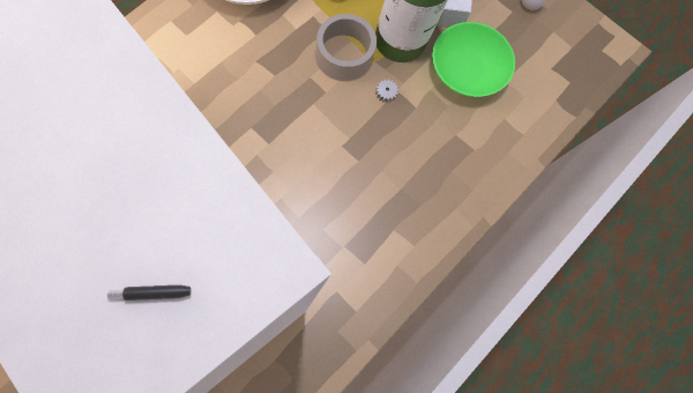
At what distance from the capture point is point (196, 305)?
1.135ft

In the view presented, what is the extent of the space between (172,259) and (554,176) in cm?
103.9

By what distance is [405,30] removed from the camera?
82.0 centimetres

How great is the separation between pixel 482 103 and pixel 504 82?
0.047m

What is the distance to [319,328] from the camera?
0.783 m

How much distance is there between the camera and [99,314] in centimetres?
33.7

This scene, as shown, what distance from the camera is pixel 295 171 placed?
84.1 centimetres

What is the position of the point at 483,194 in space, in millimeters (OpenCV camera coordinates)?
(211, -3, 865)

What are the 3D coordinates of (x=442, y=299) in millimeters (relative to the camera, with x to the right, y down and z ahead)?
(193, 209, 1126)

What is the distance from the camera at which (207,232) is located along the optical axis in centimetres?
35.9

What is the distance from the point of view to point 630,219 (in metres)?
1.723

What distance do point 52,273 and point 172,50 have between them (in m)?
0.614

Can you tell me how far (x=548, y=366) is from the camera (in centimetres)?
157.9
